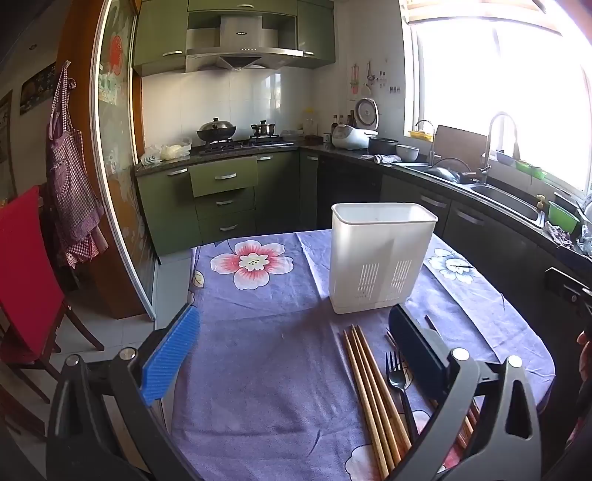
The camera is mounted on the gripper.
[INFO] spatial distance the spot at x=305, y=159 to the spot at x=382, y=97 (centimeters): 82.6
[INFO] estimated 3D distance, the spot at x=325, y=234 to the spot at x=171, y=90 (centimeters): 197.8
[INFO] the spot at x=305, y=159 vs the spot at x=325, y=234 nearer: spot at x=325, y=234
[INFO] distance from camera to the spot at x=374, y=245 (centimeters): 26.8
